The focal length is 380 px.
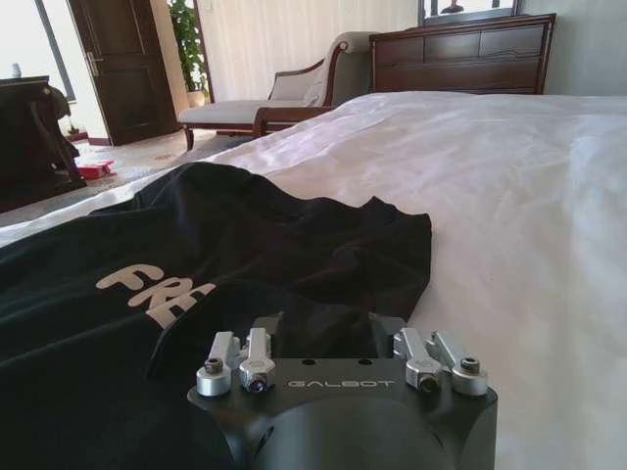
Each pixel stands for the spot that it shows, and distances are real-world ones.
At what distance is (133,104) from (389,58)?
10.397 feet

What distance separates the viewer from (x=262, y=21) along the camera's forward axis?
145.14 inches

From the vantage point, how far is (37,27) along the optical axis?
165.12 inches

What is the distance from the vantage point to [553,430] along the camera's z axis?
19.8cm

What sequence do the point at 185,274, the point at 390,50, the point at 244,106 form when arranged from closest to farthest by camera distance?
1. the point at 185,274
2. the point at 390,50
3. the point at 244,106

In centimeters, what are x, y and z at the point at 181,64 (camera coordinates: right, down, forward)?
(-163.9, -223.5, 490.4)

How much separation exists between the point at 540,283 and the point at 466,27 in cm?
267.1

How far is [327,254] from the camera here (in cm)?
36.6

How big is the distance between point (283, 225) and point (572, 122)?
671 mm

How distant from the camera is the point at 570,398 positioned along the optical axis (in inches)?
8.46

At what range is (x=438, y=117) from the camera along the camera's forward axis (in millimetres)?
875

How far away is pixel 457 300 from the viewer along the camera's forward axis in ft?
0.990

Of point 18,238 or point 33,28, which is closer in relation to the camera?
point 18,238

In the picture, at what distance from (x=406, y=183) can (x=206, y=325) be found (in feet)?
1.163

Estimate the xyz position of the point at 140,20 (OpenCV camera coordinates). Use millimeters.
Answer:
(-1941, -2509, 4376)

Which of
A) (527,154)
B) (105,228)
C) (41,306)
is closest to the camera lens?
(41,306)

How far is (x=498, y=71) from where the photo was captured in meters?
2.442

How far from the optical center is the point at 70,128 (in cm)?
433.3

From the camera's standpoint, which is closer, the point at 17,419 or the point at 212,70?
the point at 17,419

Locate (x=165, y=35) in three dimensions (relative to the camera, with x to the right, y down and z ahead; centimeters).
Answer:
(-176.1, -247.2, 465.2)

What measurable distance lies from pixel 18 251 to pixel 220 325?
23.0 centimetres

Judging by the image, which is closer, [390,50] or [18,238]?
[18,238]

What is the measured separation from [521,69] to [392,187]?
2431 millimetres
